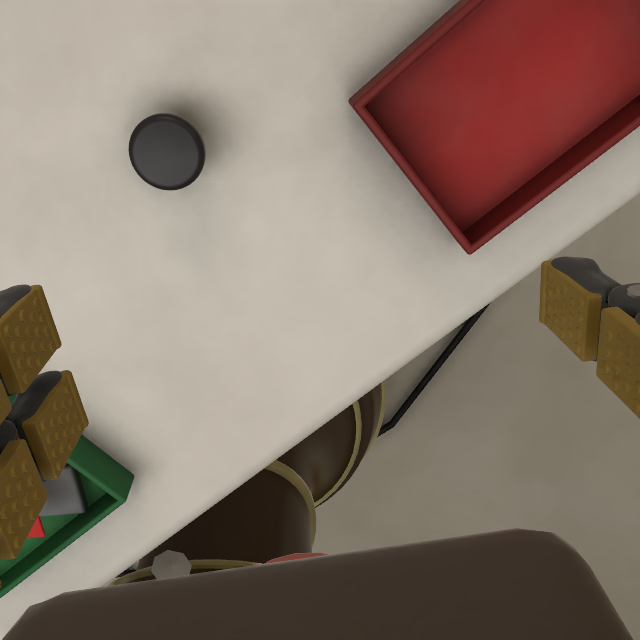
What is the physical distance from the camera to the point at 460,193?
360 mm

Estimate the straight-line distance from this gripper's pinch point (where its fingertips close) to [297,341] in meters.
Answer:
0.233

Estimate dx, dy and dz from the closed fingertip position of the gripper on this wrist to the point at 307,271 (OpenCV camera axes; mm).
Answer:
(-3, -31, 211)

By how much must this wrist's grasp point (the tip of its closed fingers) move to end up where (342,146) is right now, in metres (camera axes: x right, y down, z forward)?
(0.018, -0.101, 0.180)

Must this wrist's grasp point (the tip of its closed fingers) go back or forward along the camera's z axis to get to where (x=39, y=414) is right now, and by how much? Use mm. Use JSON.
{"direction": "back", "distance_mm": 20}

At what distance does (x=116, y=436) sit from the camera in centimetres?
42.5

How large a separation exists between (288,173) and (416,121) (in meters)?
0.079

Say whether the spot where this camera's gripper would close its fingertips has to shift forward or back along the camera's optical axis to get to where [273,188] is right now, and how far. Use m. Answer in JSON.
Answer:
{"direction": "forward", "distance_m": 0.188}

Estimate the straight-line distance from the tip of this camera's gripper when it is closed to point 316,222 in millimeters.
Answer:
207

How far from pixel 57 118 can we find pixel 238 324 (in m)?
0.158

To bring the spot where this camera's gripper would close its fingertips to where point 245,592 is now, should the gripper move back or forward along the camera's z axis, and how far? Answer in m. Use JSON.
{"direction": "back", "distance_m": 0.138}

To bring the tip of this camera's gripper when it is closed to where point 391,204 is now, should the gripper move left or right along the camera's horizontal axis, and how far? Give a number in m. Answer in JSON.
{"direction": "right", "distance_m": 0.048}

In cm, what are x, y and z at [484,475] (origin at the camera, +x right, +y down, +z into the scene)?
(38.7, 36.6, 142.1)

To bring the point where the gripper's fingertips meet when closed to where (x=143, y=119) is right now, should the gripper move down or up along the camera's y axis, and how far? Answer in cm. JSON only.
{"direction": "up", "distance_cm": 10.5}

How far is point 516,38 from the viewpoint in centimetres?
32.5

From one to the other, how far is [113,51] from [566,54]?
24.5 centimetres

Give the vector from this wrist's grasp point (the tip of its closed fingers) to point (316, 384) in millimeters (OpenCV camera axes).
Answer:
(2, 44, 247)

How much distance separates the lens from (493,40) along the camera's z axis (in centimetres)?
32.5

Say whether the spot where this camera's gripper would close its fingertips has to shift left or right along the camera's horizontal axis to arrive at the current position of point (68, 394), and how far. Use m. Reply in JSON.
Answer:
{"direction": "left", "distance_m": 0.065}

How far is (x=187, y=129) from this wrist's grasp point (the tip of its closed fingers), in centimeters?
18.7
